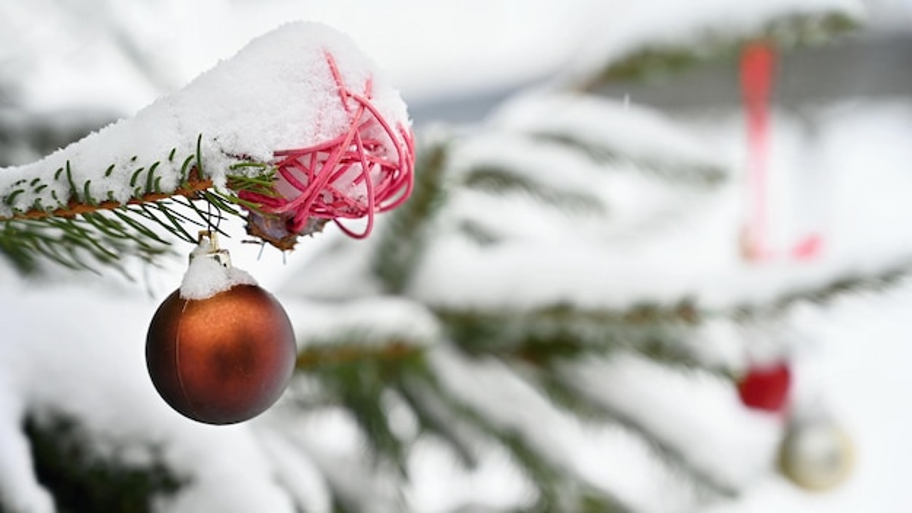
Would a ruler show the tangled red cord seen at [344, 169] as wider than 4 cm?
yes
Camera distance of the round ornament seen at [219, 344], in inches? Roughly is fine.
around 20 in
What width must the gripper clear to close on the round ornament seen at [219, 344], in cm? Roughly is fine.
around 6 cm
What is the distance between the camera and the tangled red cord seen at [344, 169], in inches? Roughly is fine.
around 20 in
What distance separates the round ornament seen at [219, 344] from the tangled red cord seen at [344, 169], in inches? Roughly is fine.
around 3 in
